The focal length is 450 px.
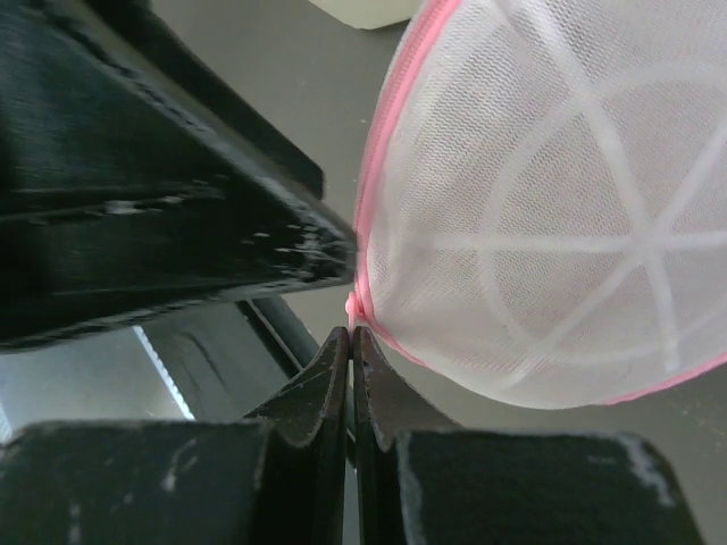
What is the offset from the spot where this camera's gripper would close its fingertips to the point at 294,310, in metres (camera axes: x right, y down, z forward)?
(-0.049, 0.006, 0.195)

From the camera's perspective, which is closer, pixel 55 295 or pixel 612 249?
pixel 55 295

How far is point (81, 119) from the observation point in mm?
80

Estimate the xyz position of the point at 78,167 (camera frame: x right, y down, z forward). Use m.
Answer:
(-0.054, -0.021, 0.083)

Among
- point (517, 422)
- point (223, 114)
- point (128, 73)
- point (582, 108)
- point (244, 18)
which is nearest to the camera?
point (128, 73)

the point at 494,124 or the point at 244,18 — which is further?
the point at 244,18

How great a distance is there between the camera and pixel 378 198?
0.133m

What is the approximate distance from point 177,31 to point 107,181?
0.411 m

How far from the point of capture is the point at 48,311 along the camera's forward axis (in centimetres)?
9.0

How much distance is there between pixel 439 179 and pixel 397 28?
0.691ft

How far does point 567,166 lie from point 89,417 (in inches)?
22.66

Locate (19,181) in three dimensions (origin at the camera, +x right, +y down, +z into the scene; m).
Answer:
(-0.064, -0.018, 0.082)

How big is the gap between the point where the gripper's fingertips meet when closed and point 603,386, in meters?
0.095

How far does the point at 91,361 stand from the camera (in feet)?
1.665

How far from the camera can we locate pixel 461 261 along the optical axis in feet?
0.451

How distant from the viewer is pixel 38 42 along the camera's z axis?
0.074 metres

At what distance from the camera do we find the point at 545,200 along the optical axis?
0.426 ft

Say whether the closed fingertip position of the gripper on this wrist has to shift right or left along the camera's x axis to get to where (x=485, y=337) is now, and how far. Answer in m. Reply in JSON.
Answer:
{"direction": "right", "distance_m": 0.045}

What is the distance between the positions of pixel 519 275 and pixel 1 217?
0.131 metres

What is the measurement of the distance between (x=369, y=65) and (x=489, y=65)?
208 mm

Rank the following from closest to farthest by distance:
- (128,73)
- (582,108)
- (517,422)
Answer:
(128,73) < (582,108) < (517,422)

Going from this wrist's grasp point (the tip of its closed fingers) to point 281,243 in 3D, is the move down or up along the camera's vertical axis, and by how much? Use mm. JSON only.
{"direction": "up", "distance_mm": 27}

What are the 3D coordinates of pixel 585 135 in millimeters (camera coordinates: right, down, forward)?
(61, -39, 122)

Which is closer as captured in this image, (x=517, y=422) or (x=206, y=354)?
(x=517, y=422)

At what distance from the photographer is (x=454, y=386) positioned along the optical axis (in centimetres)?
27.8

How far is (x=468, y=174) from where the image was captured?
125mm
